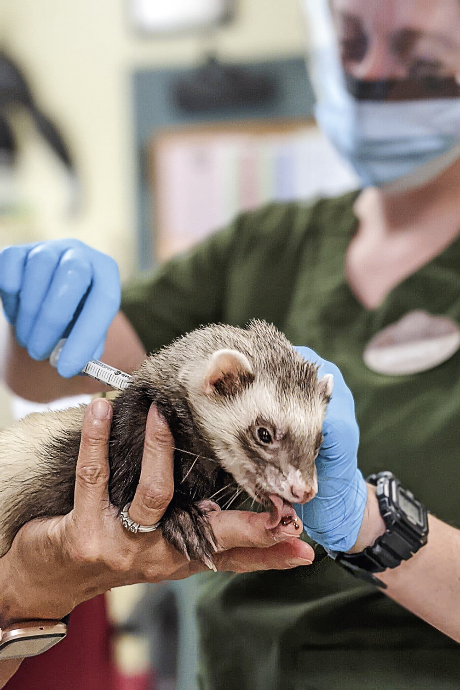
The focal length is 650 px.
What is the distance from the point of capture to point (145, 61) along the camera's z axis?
2115 mm

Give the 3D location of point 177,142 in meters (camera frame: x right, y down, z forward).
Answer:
(-0.17, -0.65, 2.10)

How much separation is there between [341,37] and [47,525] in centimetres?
85

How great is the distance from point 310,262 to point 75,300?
0.43m

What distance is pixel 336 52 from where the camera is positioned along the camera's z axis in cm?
104

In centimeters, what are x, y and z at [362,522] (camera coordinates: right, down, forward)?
(13, 17, 62)

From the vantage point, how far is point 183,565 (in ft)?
1.97

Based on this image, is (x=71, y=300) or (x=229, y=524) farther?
(x=71, y=300)

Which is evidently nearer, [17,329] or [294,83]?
[17,329]

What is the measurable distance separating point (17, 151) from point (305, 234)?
1476 mm

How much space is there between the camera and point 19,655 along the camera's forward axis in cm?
61

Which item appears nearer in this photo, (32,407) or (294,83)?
(32,407)

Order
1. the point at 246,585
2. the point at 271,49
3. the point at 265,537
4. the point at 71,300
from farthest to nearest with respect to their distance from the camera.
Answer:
1. the point at 271,49
2. the point at 71,300
3. the point at 246,585
4. the point at 265,537

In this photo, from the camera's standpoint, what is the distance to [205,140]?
81.9 inches

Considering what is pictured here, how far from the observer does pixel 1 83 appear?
2.15 meters

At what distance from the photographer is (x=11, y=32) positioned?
7.03 ft

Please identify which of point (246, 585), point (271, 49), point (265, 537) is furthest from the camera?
point (271, 49)

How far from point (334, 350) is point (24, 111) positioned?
1.74 metres

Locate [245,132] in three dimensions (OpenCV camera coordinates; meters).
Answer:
(0.05, -0.67, 2.05)

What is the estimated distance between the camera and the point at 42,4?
7.03 ft

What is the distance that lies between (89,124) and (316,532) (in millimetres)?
1911

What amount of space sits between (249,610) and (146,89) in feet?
6.11

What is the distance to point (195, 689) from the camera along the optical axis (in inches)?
26.1
